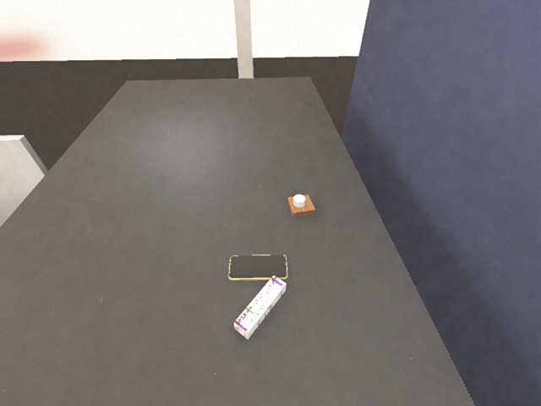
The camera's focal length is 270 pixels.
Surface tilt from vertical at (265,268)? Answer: Around 90°.
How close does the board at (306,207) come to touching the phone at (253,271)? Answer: Around 6 inches.
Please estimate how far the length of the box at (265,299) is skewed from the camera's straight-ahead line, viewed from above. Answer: Around 36°.
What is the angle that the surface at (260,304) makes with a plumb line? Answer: Around 90°.
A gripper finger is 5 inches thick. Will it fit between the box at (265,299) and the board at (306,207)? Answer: Yes.
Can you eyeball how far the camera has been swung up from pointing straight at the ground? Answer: Around 47°.
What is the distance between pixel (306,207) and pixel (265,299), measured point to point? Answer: Around 13 inches.
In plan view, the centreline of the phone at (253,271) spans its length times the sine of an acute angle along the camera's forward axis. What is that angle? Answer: Around 1°.
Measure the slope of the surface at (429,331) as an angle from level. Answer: Around 0°.
